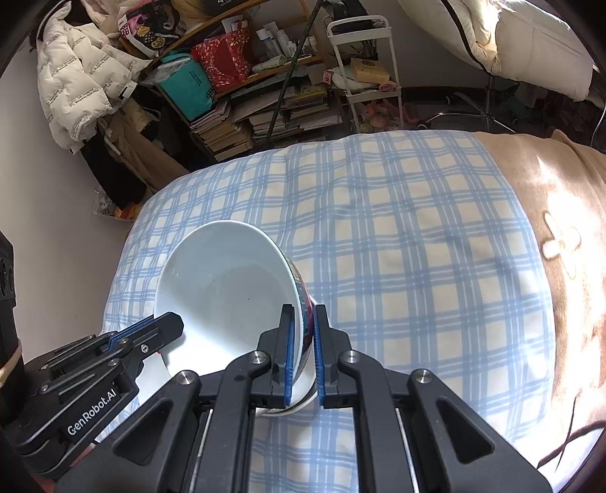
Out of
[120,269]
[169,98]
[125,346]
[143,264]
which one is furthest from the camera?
[169,98]

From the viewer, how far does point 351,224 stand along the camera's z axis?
29.1 cm

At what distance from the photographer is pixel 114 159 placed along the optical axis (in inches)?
29.49

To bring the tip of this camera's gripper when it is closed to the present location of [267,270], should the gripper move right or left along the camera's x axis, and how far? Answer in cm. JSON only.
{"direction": "left", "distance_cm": 2.2}

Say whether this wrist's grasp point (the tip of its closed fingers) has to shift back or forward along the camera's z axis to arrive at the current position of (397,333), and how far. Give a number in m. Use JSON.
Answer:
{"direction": "forward", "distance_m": 0.088}

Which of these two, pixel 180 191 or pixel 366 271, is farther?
pixel 180 191

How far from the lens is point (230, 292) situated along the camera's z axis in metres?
0.155

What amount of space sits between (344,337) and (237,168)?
42.1 centimetres

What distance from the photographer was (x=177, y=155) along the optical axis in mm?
1011

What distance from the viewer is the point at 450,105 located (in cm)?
87.1

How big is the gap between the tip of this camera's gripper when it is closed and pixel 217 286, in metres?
0.067

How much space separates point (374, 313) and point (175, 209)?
1.464ft

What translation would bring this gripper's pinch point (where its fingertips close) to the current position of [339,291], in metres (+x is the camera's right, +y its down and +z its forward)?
(0.041, 0.008, 0.130)

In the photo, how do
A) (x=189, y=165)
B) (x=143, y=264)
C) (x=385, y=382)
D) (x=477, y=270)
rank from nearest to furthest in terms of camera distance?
(x=385, y=382) → (x=477, y=270) → (x=143, y=264) → (x=189, y=165)

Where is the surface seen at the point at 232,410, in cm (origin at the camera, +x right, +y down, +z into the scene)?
(-2.0, 4.5, 5.3)

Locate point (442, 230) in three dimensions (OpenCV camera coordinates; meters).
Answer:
(0.166, -0.024, 0.240)

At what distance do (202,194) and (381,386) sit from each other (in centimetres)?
46.5

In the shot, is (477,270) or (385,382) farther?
(477,270)

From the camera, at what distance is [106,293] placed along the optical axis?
954mm

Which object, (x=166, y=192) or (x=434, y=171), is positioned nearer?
(x=434, y=171)

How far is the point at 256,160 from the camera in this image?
1.414 ft

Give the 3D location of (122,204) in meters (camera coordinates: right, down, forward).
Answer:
(-0.908, -0.236, 0.912)

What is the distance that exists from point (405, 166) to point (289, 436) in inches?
15.20

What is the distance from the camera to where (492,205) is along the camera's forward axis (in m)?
0.223

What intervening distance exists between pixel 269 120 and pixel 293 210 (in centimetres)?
78.5

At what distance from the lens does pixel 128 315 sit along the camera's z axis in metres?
0.366

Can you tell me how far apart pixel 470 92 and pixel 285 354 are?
58.69 inches
